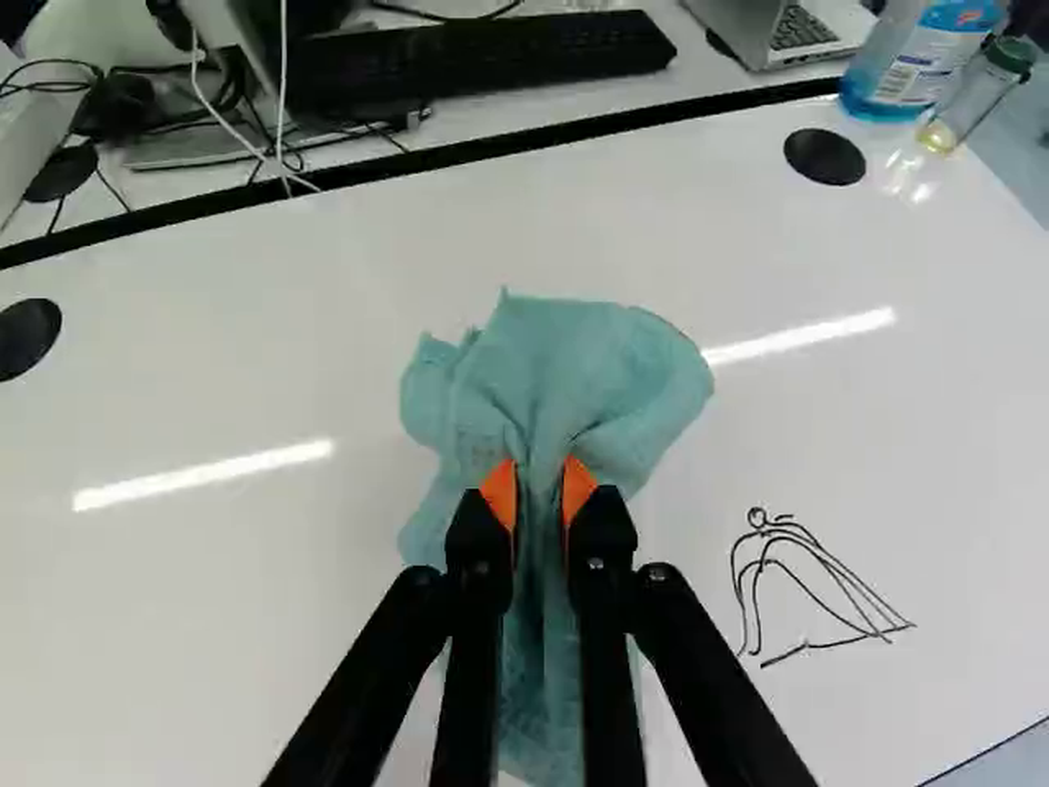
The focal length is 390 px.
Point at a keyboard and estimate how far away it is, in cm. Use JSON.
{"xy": [348, 72], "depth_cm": 41.4}
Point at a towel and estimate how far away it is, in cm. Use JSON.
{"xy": [599, 384], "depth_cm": 17.7}
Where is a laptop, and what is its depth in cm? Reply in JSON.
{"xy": [795, 40], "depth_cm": 46.1}
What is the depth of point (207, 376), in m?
0.33
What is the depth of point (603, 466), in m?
0.17
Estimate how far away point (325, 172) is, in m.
0.41
